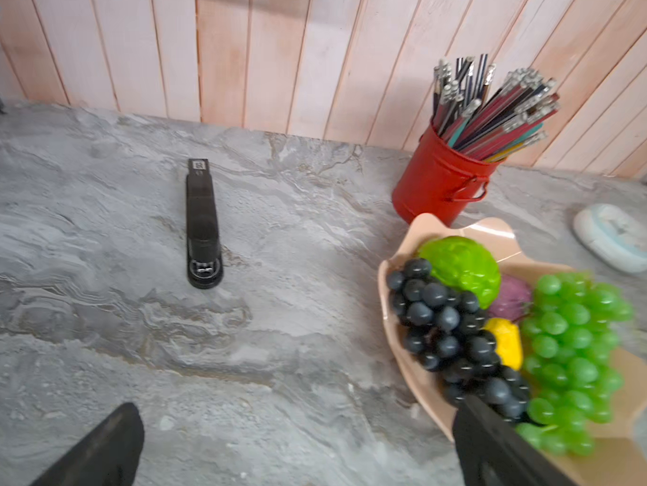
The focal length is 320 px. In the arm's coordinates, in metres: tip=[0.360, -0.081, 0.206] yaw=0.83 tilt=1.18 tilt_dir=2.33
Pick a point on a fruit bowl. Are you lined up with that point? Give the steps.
Fruit bowl: pixel (617, 471)
Spot straight below the gripper: (250, 485)
Offset right in the image ≈ 0.276 m
Offset up in the image ≈ 0.005 m
Image right, in the arm's axes = (cos(yaw), sin(yaw)) = (cos(0.83), sin(0.83)) = (0.675, 0.738)
Image up, in the arm's axes = (-sin(yaw), cos(yaw)) = (-0.738, 0.675)
Move = offset right × image right + offset up × image up = 0.276 × (0.675, 0.738) + 0.005 × (-0.738, 0.675) = (0.183, 0.207) m
Target = tip + move = (0.360, -0.081) + (0.183, 0.207) = (0.543, 0.126) m
Length of the move = √(0.183² + 0.207²) = 0.276 m
Lined up (within 0.02 m)? 0.276 ≥ 0.02, so no
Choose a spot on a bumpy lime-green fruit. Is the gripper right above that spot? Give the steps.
Bumpy lime-green fruit: pixel (466, 269)
Spot straight below the gripper: (250, 485)
Offset right in the image ≈ 0.181 m
Offset up in the image ≈ 0.146 m
Image right, in the arm's axes = (cos(yaw), sin(yaw)) = (cos(0.83), sin(0.83)) = (0.675, 0.738)
Image up, in the arm's axes = (-sin(yaw), cos(yaw)) = (-0.738, 0.675)
Move = offset right × image right + offset up × image up = 0.181 × (0.675, 0.738) + 0.146 × (-0.738, 0.675) = (0.014, 0.232) m
Target = tip + move = (0.360, -0.081) + (0.014, 0.232) = (0.374, 0.151) m
Length of the move = √(0.014² + 0.232²) = 0.232 m
Lined up (within 0.02 m)? 0.232 ≥ 0.02, so no
